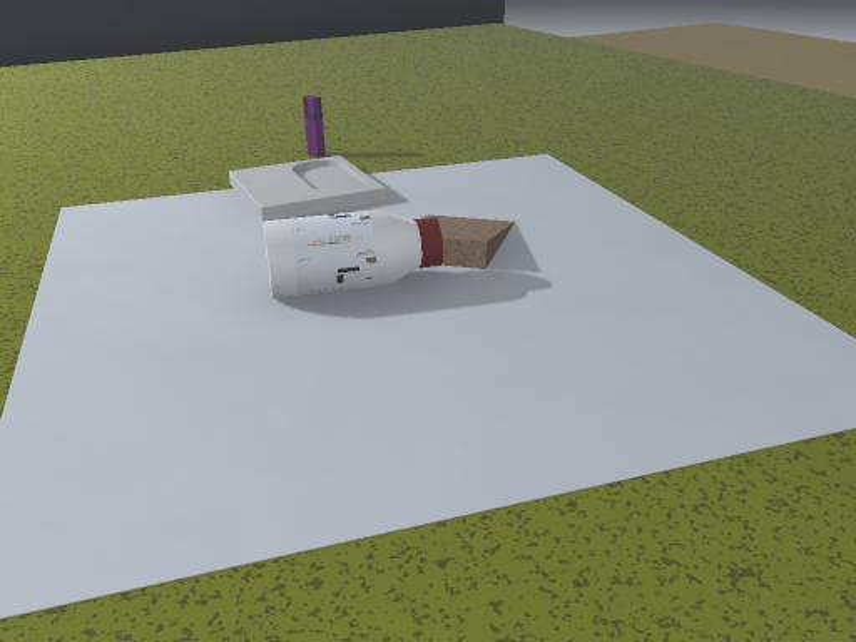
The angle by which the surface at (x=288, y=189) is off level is 0°.
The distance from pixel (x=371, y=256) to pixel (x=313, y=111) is 0.323 metres.
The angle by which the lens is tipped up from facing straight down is 63°.
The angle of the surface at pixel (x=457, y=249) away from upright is 0°.
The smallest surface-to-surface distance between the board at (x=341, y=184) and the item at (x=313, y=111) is 0.042 metres.
